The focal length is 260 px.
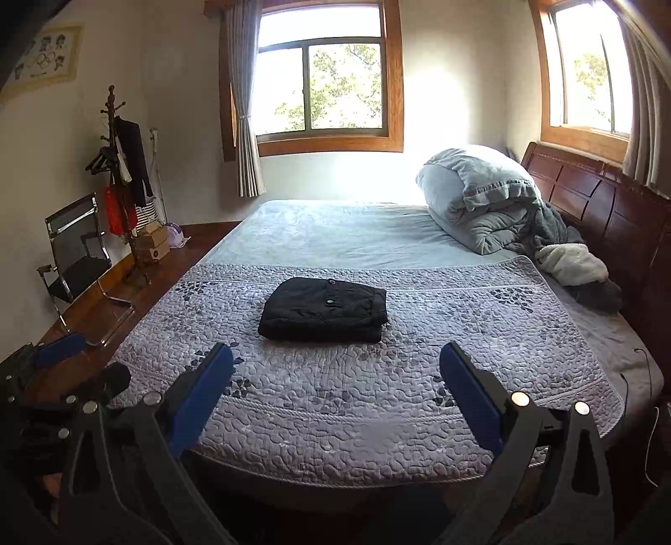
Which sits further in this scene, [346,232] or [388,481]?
[346,232]

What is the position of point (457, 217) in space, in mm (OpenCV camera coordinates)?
(603, -282, 1152)

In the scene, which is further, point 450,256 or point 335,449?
point 450,256

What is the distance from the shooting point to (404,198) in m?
2.288

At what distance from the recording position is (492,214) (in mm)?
1081

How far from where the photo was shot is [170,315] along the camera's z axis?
744mm

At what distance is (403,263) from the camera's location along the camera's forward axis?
3.450ft

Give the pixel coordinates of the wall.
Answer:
(105, 63)

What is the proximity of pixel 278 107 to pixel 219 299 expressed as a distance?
2082 mm

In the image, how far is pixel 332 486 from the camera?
14.10 inches

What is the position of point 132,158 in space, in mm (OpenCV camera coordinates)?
(-1645, -940, 1433)

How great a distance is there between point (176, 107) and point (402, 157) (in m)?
2.415

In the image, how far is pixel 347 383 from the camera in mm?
545

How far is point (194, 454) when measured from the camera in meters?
0.383

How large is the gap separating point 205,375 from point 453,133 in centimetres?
257.0

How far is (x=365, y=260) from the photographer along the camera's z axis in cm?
109.3

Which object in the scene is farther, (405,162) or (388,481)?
(405,162)

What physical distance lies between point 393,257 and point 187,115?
255.0 centimetres
